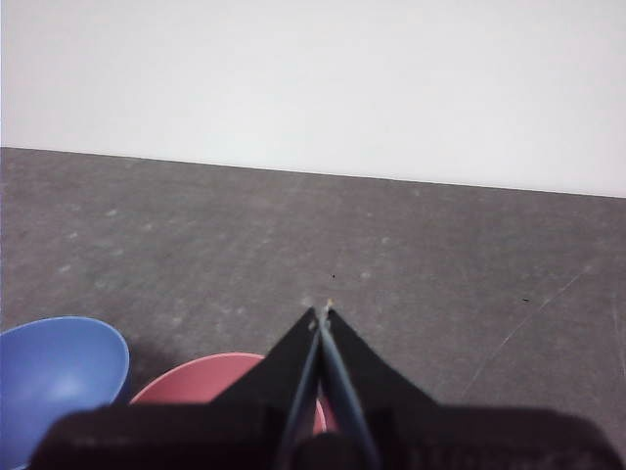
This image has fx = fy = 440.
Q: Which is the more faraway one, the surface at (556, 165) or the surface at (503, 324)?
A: the surface at (556, 165)
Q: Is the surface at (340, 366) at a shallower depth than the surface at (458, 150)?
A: yes
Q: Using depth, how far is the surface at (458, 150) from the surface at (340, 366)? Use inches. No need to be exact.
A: 28 in
